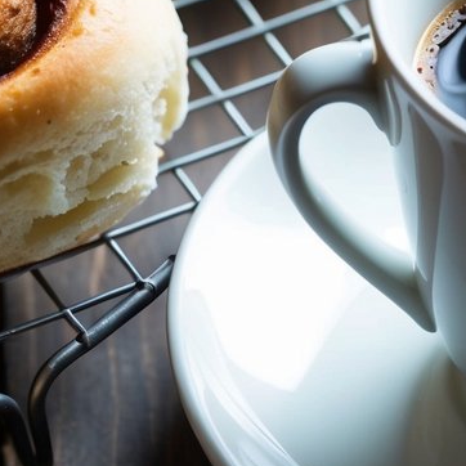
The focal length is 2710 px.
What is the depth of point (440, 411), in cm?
42.2
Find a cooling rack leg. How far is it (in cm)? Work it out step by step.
Location: (68, 357)
Opposite edges: (17, 456), (167, 258)
Size in the image = sqrt((167 - 17)^2 + (456 - 258)^2) = 248 px
True size ≈ 4.0 cm
Distance from the camera = focal length * true size / size in the image = 2710 * 4.0 / 248 = 43.7 cm
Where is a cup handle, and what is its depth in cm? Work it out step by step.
Location: (307, 197)
Opposite edges: (307, 50), (425, 330)
Size in the image = sqrt((425 - 307)^2 + (330 - 50)^2) = 304 px
True size ≈ 4.6 cm
Distance from the camera = focal length * true size / size in the image = 2710 * 4.6 / 304 = 41.0 cm
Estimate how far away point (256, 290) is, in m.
0.434
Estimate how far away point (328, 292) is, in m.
0.438
